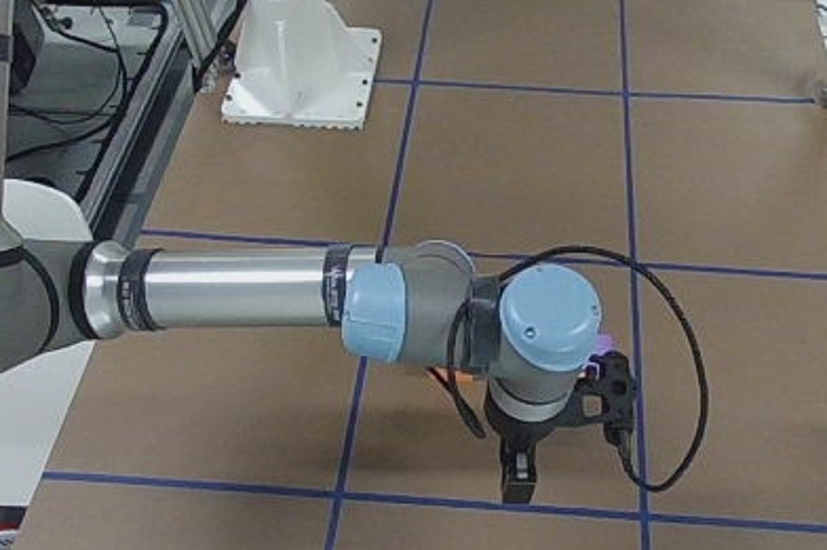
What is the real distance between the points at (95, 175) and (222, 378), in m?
1.481
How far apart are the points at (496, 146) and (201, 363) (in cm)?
61.5
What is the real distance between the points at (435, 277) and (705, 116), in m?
0.987
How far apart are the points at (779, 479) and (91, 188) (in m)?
2.048
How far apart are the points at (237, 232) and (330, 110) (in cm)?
29.7
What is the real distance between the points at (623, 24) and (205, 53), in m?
0.811
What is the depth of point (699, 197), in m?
1.318
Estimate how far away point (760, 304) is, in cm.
119.1
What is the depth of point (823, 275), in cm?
122.5
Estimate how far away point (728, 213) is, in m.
1.299
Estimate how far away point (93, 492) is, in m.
1.024
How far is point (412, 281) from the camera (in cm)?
59.4
